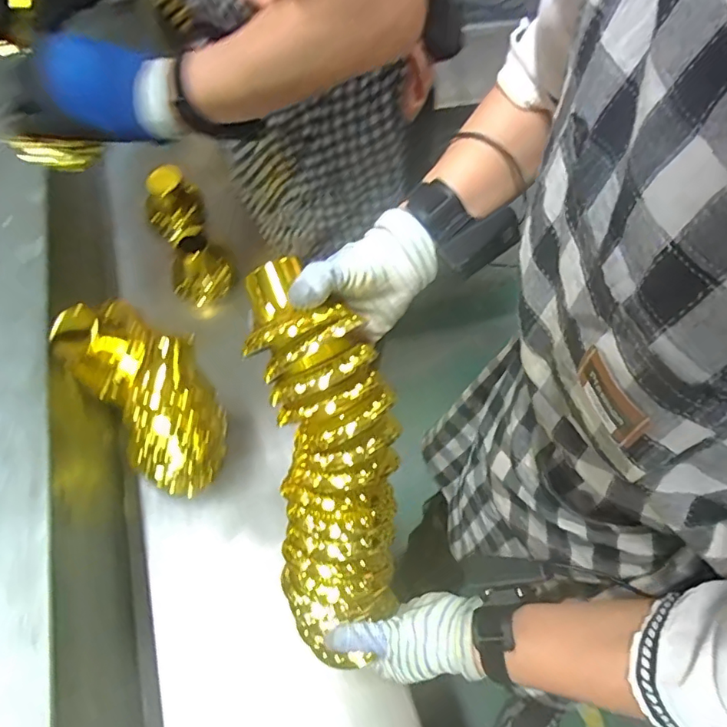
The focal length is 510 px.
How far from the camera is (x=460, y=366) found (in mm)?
1474

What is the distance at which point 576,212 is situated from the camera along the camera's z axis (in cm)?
25.1

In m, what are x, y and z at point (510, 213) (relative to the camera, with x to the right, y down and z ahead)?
(0.117, -0.119, 0.427)

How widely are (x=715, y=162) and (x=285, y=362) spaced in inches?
10.95

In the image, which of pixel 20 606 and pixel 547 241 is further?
pixel 20 606

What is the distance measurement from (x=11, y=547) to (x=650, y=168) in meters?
0.506

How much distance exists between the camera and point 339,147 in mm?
604

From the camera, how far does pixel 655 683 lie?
0.307 meters

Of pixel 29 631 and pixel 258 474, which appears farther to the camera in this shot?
pixel 258 474

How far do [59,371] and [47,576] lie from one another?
0.702ft

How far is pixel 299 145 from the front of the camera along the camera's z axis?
611mm

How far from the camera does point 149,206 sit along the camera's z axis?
80.3 centimetres

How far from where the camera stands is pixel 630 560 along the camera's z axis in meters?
0.403

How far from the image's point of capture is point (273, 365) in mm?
396

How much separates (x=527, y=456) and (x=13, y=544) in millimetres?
445

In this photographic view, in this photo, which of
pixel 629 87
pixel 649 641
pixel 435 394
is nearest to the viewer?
pixel 629 87

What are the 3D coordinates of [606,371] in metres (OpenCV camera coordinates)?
(0.109, 0.005, 0.238)

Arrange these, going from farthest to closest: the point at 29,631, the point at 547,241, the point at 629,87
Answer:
the point at 29,631
the point at 547,241
the point at 629,87

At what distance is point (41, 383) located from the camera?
477 mm

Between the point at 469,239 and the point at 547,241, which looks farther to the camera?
the point at 469,239

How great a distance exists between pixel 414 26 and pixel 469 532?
1.774 ft

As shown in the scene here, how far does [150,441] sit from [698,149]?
0.494 metres

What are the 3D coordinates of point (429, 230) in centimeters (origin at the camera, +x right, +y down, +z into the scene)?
(5.3, -10.8, 43.3)
